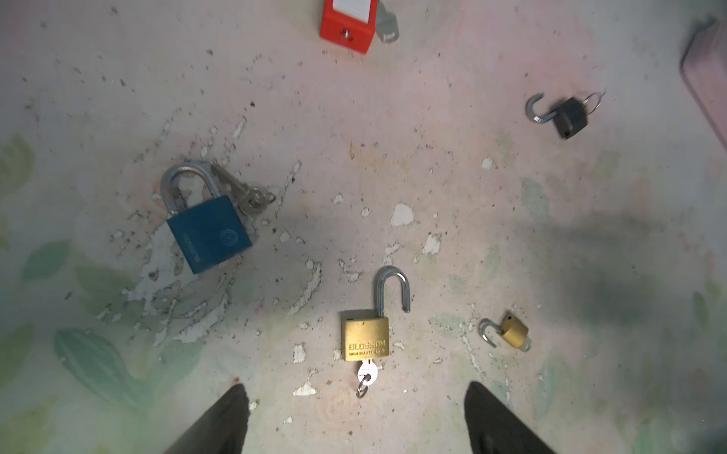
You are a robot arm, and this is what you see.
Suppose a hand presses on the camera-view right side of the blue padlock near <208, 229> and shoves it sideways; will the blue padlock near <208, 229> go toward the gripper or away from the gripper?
Away from the gripper.
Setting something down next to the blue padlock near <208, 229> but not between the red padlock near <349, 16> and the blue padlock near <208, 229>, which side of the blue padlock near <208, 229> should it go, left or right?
Left.
